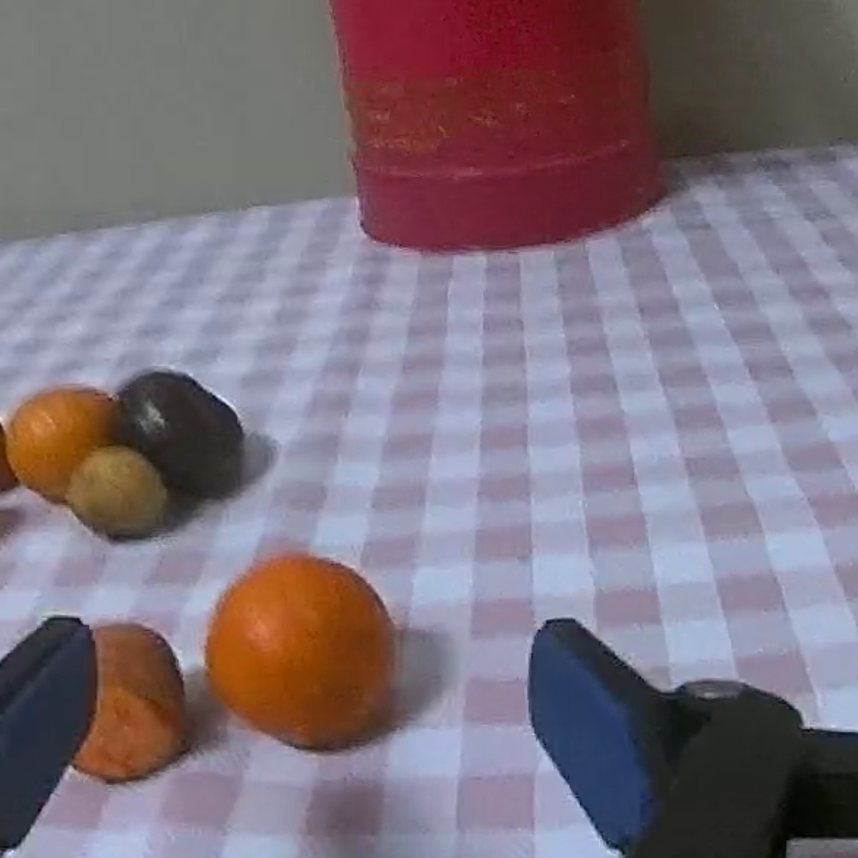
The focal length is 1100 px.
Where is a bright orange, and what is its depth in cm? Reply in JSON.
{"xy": [300, 666], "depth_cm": 20.3}
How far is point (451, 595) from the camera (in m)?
0.26
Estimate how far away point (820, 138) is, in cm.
56.7
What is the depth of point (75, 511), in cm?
30.3
